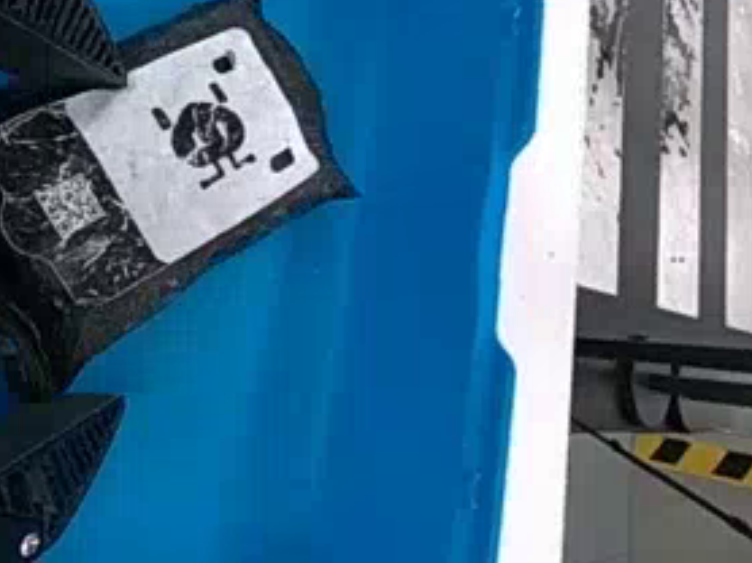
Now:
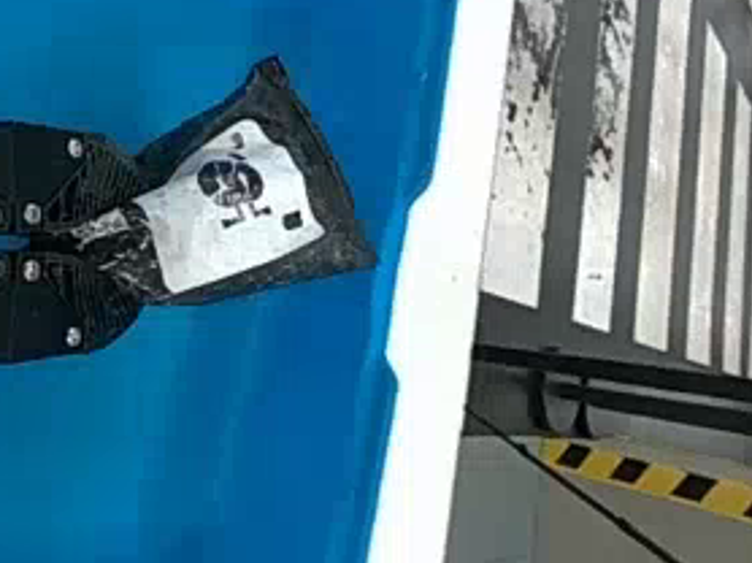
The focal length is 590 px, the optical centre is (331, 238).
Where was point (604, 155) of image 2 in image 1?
[679, 130]
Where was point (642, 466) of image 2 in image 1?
[750, 461]
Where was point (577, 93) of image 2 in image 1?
[644, 66]
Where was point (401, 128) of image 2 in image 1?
[495, 73]
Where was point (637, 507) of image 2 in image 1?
[749, 505]
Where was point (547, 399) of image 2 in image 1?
[636, 390]
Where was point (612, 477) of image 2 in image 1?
[716, 473]
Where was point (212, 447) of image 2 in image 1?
[304, 447]
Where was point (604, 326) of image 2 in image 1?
[692, 311]
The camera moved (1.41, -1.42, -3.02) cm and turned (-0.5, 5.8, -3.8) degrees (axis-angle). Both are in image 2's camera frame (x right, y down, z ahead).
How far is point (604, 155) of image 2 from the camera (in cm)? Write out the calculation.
Same point in image 1: (679, 130)
Lens distortion: small
With the camera's turn undone = (679, 130) rotated by (0.5, -5.8, 3.8) degrees = (609, 151)
Disparity in x = 609 − 604 = 5 px, too small to triangulate
Depth by eye ≈ 260.4 cm
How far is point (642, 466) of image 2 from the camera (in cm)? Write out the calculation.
Same point in image 1: (750, 461)
Lens distortion: small
With the camera's turn undone = (750, 461) rotated by (0.5, -5.8, 3.8) degrees = (651, 465)
Disparity in x = 651 − 642 = 9 px, too small to triangulate
Depth by eye ≈ 194.2 cm
